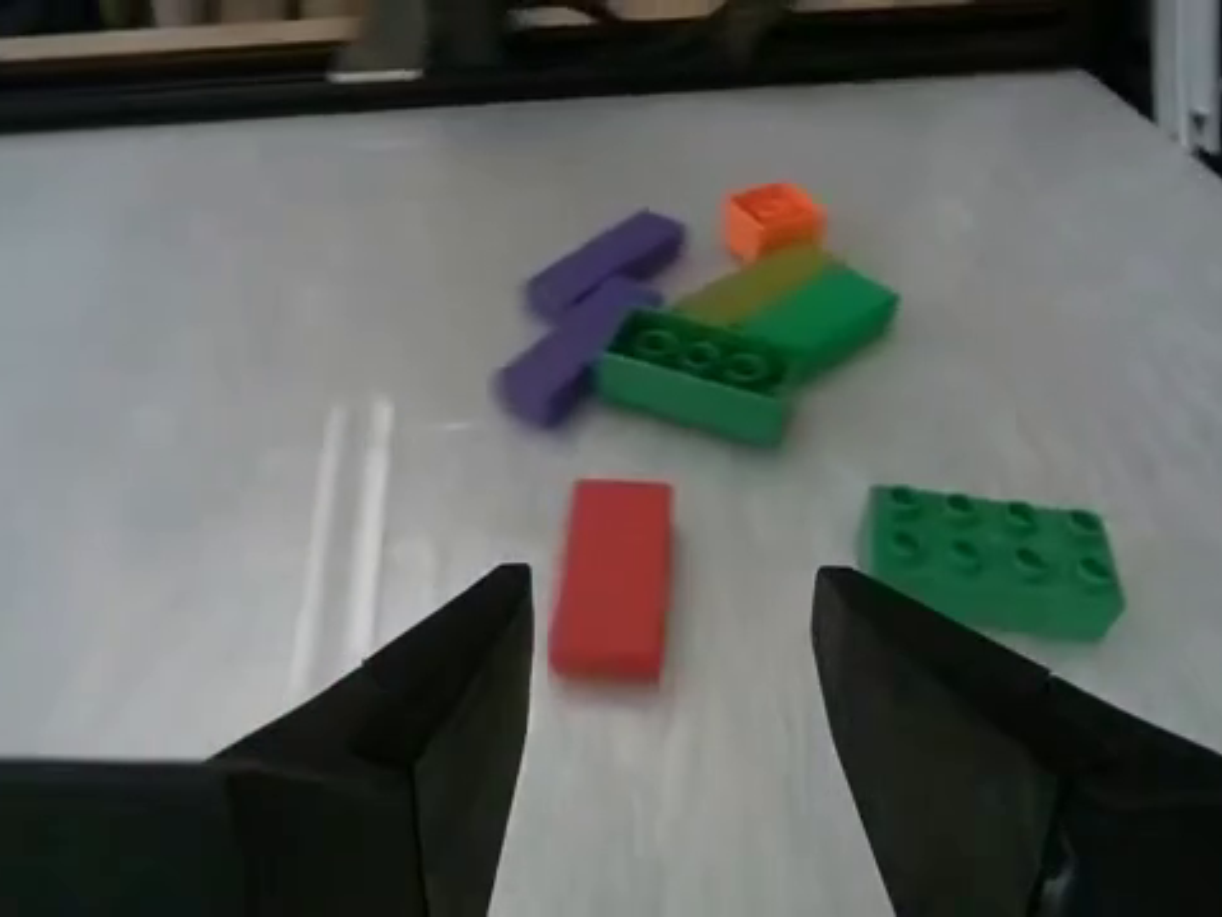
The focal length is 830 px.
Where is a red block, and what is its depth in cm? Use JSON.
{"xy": [614, 556], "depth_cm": 23.6}
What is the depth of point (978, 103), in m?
0.463
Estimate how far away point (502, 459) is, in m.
0.286
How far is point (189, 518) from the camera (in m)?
0.273
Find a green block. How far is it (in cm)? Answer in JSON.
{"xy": [1006, 564], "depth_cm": 22.2}
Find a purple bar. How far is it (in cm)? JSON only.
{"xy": [632, 250], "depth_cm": 34.3}
